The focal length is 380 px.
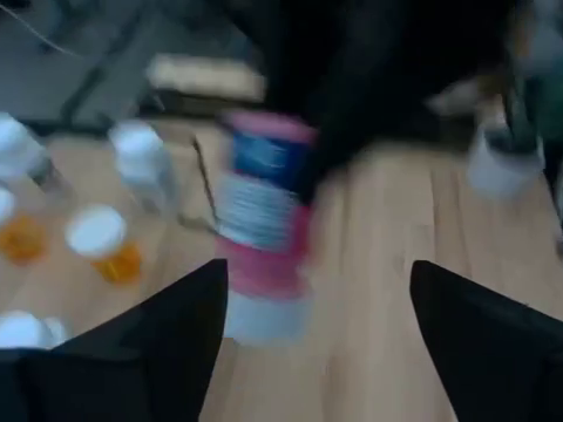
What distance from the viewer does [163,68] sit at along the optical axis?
79.8 centimetres

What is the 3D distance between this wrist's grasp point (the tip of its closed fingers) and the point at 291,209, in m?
0.026

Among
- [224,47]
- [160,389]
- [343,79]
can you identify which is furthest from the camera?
[224,47]

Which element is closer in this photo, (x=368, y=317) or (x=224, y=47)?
(x=368, y=317)

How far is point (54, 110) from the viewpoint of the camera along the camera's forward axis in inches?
84.33

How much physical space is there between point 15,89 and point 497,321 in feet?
9.159

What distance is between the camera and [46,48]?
249.6 centimetres

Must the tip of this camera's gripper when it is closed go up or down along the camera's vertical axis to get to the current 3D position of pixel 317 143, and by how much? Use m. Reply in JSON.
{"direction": "up", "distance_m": 0.041}

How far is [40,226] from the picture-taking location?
0.392 metres

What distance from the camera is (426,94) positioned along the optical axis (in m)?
0.123

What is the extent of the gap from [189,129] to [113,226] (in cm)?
41.7

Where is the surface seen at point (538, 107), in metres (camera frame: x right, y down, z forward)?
(0.341, -0.137, 0.490)

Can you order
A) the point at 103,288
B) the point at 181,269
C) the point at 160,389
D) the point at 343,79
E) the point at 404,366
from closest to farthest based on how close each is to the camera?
the point at 160,389, the point at 343,79, the point at 103,288, the point at 404,366, the point at 181,269

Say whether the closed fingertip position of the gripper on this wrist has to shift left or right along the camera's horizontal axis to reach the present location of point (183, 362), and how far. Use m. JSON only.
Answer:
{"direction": "left", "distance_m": 0.032}

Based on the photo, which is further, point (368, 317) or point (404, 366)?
point (368, 317)

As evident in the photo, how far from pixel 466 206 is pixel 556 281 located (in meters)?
0.158

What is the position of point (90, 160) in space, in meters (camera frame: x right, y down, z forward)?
(-0.223, -0.060, 0.449)

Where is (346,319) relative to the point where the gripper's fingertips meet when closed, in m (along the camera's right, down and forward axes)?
(0.070, 0.119, 0.374)

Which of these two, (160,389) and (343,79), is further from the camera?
(343,79)

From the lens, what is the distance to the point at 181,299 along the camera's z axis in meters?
0.078

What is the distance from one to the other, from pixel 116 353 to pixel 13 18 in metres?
3.527

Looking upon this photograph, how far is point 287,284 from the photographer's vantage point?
0.129 m

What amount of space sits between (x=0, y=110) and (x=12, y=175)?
2265mm

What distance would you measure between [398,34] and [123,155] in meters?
0.298

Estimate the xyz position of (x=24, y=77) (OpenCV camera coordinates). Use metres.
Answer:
(-1.547, -0.801, 2.313)

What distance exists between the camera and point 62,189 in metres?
0.409

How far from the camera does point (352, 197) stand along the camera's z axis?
1.966 feet
